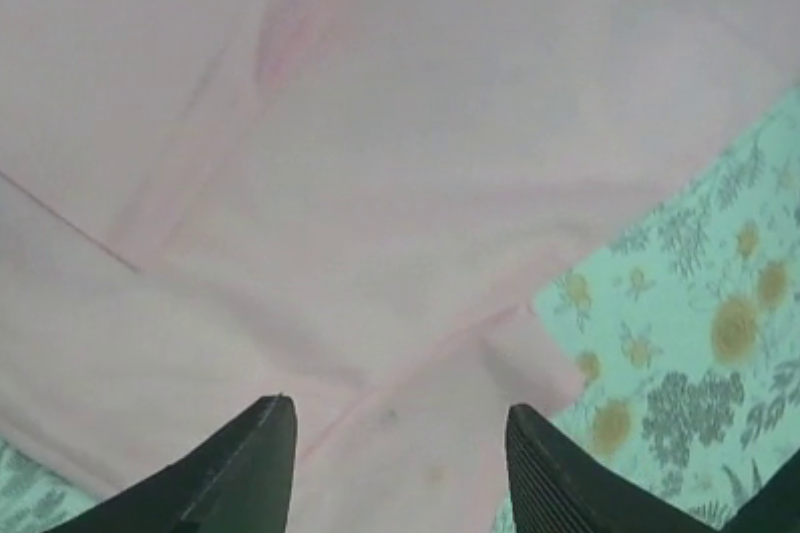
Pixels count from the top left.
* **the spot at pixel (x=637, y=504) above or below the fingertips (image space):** below
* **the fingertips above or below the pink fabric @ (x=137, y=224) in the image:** below
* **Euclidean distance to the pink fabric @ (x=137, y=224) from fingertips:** 182 mm
